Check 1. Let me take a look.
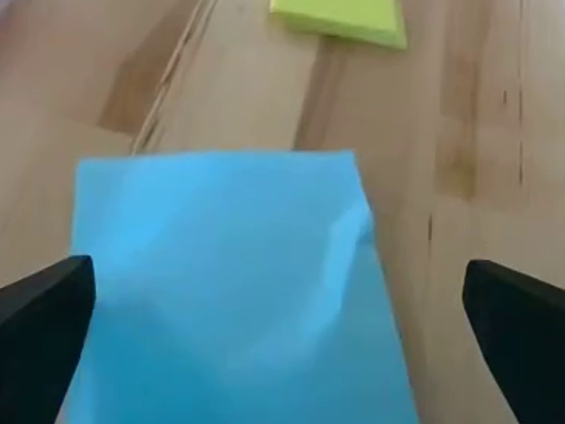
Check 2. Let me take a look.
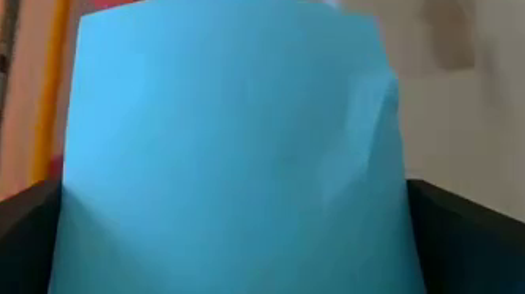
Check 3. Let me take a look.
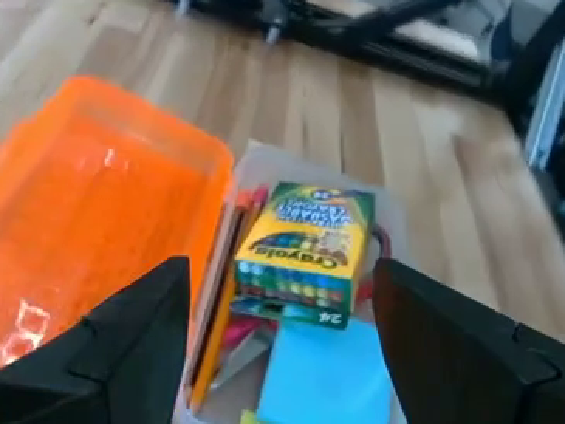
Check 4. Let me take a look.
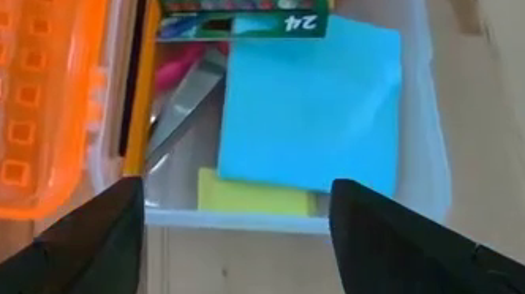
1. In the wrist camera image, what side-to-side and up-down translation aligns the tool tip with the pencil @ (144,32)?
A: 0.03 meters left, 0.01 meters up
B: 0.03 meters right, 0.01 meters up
A
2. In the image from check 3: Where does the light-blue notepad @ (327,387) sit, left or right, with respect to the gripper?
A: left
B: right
B
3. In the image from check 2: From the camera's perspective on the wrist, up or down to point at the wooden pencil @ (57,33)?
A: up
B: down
A
